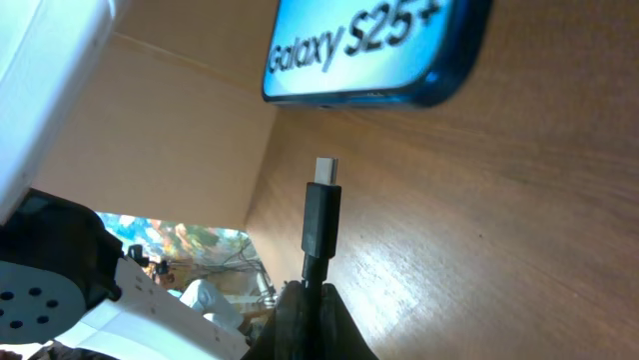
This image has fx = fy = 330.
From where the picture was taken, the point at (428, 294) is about 14 in away.
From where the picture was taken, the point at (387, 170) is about 18 in away.
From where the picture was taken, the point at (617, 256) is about 9 in away.
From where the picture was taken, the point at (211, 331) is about 13 in away.
